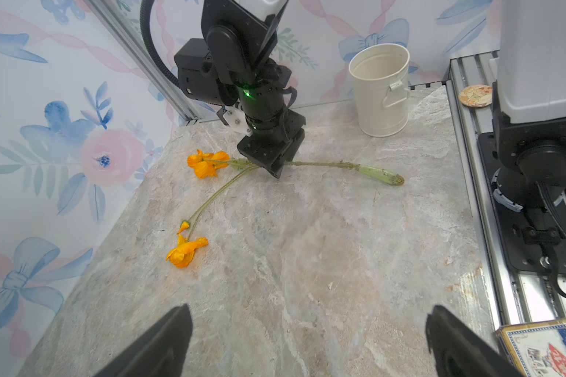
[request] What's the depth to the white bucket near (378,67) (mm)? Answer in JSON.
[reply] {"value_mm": 432}
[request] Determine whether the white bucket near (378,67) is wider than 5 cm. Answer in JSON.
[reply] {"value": true}
